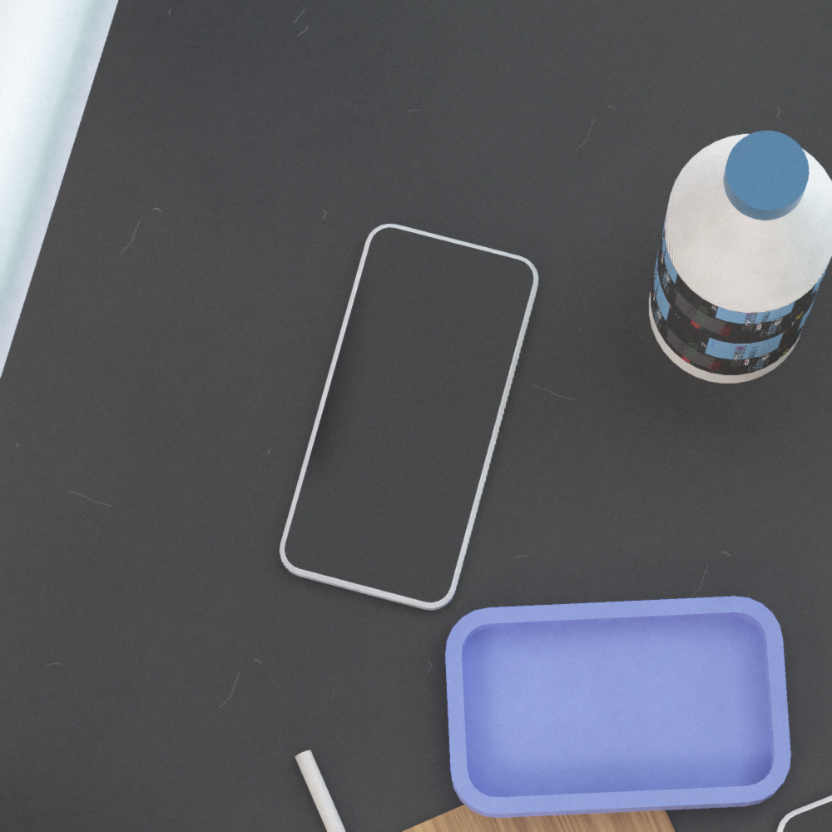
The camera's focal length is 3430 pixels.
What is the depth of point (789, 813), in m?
1.373
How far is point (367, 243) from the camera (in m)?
1.426
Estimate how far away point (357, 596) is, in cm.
140.2
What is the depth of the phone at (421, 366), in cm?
143.9
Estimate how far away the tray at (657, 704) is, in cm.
137.0
